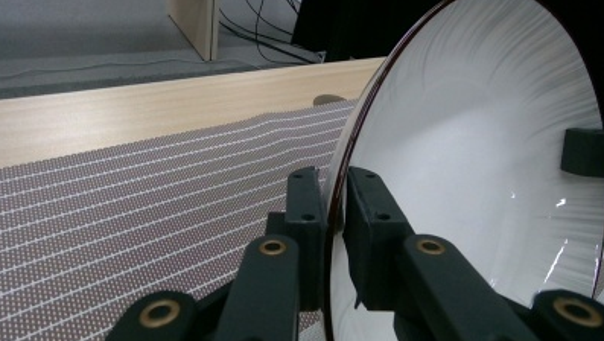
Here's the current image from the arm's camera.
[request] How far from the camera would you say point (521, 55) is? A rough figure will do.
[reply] 153 mm.
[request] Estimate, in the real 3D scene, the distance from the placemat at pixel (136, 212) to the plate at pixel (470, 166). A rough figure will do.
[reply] 197 mm.
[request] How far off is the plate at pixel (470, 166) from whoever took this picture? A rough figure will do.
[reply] 173 mm.
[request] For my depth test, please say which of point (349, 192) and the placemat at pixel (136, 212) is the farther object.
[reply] The placemat at pixel (136, 212).
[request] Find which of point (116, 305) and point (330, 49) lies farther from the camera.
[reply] Point (330, 49).
